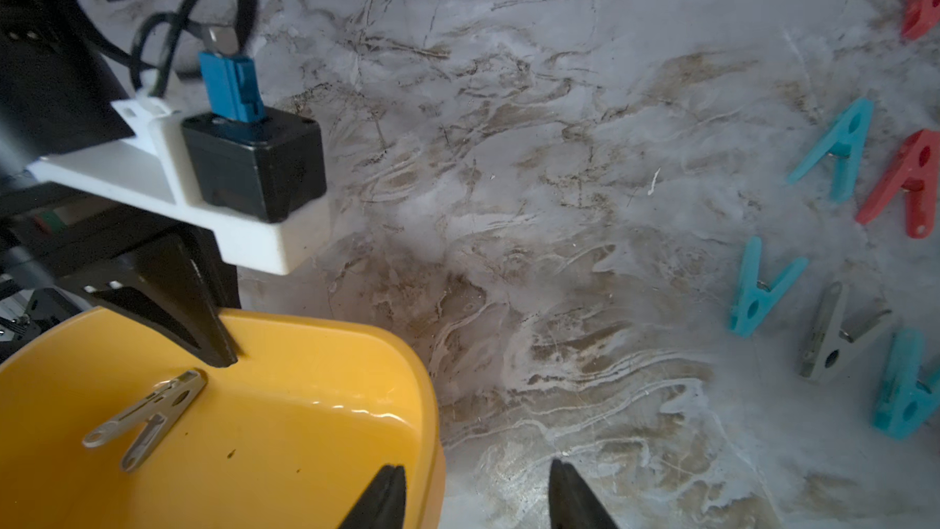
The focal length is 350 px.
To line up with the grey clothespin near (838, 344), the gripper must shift right.
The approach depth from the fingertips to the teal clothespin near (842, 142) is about 15.4 cm.
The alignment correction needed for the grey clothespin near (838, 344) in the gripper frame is 20.0 cm to the right and 2.9 cm down.
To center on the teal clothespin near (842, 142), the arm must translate right.
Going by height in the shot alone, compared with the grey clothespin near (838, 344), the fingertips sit lower.
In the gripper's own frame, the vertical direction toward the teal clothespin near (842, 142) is up.
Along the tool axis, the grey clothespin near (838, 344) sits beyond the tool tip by 10.1 cm.
